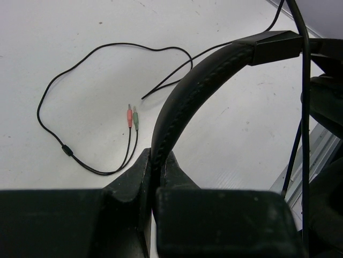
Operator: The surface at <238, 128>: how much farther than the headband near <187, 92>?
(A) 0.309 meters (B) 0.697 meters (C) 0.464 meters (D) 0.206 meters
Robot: A
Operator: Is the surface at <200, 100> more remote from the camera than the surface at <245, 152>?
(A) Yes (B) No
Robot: B
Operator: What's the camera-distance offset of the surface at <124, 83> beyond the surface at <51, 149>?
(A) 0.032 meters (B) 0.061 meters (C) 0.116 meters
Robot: B
